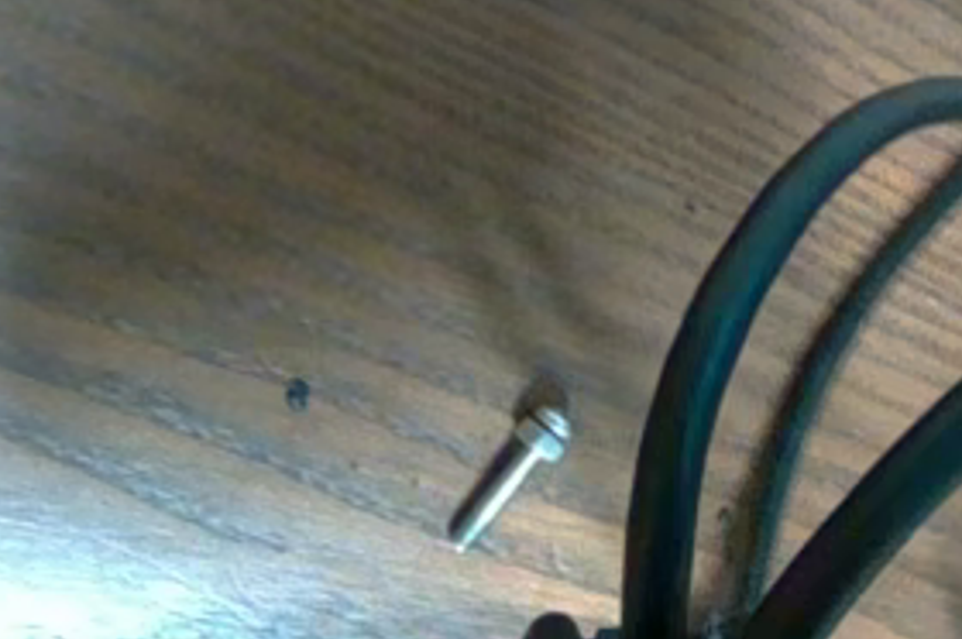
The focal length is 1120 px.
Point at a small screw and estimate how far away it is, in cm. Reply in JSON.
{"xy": [537, 448], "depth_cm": 15.1}
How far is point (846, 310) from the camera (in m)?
0.175
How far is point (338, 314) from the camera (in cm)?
14.1
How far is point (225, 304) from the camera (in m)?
0.135
